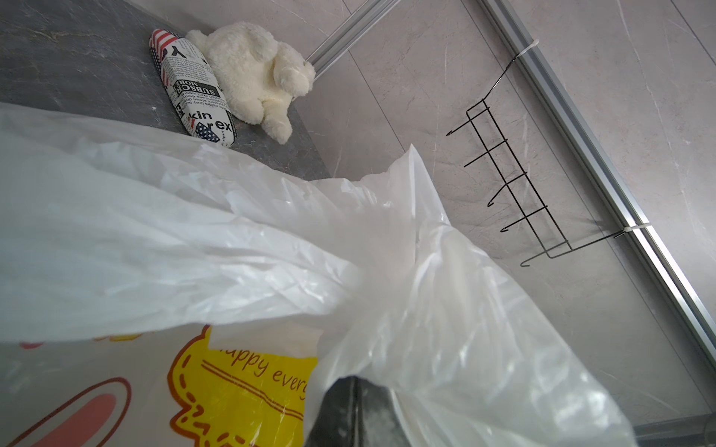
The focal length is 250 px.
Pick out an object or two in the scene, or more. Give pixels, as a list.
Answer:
- yellow label (239, 386)

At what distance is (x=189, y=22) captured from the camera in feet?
1.38

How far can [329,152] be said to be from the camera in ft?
2.21

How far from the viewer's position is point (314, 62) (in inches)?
25.01

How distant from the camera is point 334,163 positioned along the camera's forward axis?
2.209ft

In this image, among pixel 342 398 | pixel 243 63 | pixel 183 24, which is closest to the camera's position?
pixel 342 398

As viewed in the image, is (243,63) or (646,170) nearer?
(243,63)

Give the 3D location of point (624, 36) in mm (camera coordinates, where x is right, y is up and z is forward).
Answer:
(484, 302, 452)

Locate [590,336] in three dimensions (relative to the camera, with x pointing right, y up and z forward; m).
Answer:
(0.490, -0.239, 0.524)

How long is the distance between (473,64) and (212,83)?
50.6 cm

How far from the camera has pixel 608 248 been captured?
491mm

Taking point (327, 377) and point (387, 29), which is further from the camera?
point (387, 29)

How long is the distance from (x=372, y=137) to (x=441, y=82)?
0.628 feet

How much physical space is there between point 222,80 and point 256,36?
7.7 centimetres

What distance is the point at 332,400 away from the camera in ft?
0.22

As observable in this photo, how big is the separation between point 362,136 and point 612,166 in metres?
0.50

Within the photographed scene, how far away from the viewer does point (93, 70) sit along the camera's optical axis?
24.7 cm

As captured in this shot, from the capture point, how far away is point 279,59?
0.38 meters
